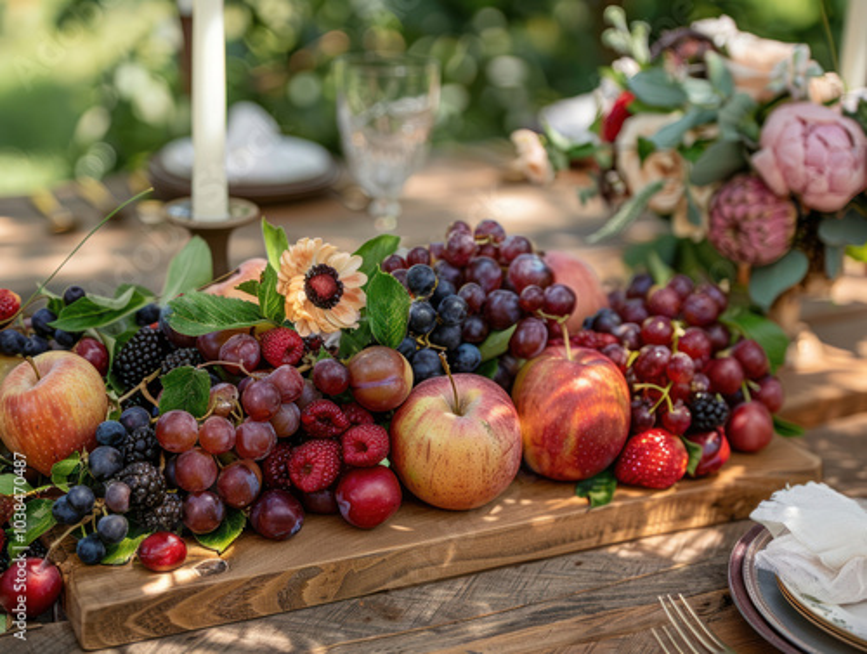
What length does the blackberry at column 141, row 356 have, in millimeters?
about 37 mm
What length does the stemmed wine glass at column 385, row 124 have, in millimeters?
about 148 mm
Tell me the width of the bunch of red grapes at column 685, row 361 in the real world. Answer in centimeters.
about 10.3 cm
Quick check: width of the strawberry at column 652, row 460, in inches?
about 1.3 in
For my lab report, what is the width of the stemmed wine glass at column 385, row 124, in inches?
about 3.2 in
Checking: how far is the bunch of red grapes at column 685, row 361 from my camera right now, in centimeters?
about 84.1 cm
